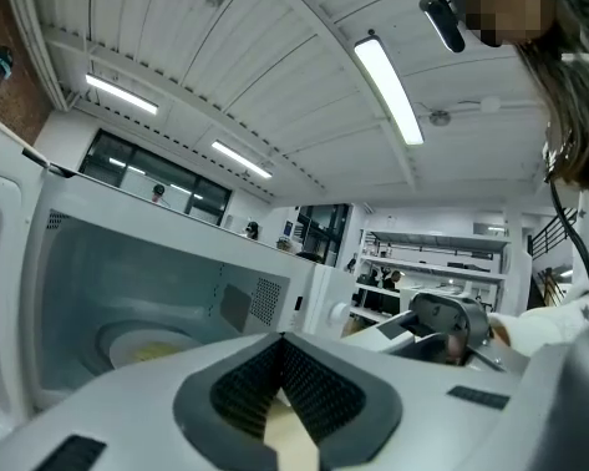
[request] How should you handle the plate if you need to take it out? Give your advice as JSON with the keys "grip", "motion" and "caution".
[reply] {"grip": "hold it firmly by the rim", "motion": "keep it level and draw it slowly straight out through the opening", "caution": "it may be hot, and tilting it could spill what is on it"}
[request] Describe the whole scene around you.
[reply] You are beside an open white microwave with a plate of something yellowish inside, and your gripper's dark, textured fingers are in the foreground. The room is a large indoor space with a white ribbed ceiling, long bright lights and shelves in the background. A person with long hair is close by at the upper right, and another person in dark clothes is farther back near the shelves.
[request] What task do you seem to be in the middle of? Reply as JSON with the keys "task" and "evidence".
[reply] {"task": "putting food into a microwave or taking it out", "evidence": "the microwave is open and a plate with something yellowish on it is inside"}
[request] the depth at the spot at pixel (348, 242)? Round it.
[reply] 187 inches
